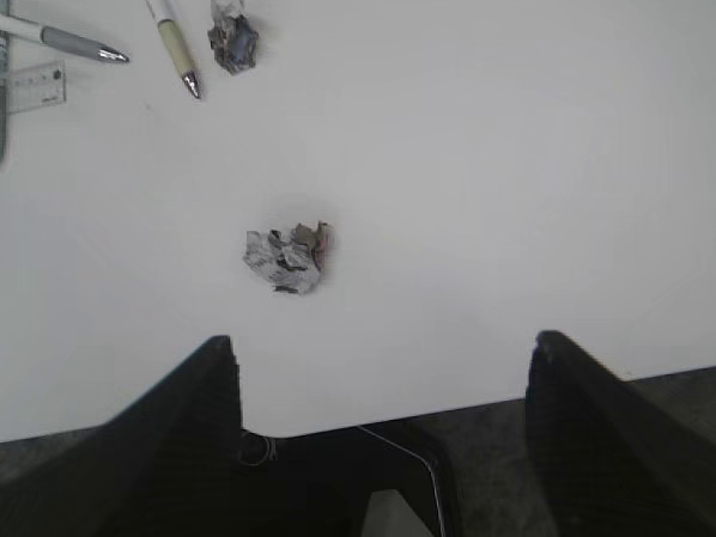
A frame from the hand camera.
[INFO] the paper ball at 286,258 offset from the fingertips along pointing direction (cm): 20.0
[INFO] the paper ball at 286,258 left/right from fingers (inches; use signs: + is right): -2.0
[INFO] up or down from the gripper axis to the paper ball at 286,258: down
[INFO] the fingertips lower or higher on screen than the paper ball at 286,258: lower
